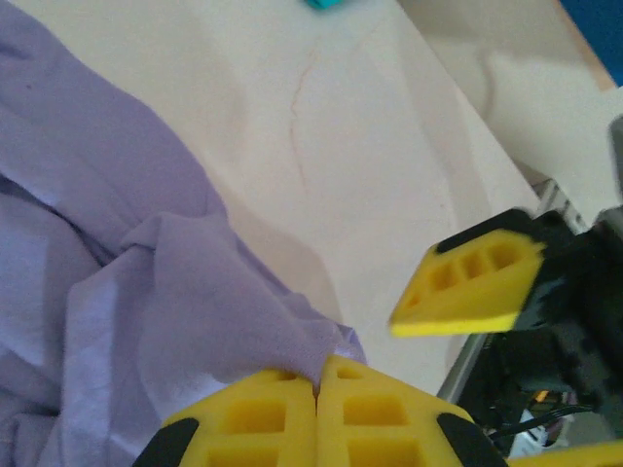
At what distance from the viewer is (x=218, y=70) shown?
32.9 centimetres

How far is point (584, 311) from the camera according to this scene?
0.152m

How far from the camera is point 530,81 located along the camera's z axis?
20.26 inches

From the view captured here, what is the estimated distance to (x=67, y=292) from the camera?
0.581ft

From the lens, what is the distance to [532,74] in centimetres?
50.8

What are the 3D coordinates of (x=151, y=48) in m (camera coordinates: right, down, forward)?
(-0.128, -0.148, 0.303)

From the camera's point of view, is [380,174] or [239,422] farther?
[380,174]

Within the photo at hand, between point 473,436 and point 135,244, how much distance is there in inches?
6.57

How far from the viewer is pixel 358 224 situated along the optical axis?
0.356 m

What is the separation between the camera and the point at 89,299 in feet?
0.543

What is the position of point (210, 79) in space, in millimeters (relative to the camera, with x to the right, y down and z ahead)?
(-86, -130, 323)

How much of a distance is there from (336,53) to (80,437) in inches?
15.62

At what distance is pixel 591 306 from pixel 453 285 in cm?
5.4

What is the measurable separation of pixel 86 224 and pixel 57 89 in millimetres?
124

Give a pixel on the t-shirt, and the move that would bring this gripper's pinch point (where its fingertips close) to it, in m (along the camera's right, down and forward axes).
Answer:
[195,292], offset (-0.039, -0.016, 0.030)

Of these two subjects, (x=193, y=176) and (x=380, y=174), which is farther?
(x=380, y=174)

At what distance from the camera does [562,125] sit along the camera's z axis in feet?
1.719

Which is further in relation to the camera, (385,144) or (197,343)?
(385,144)
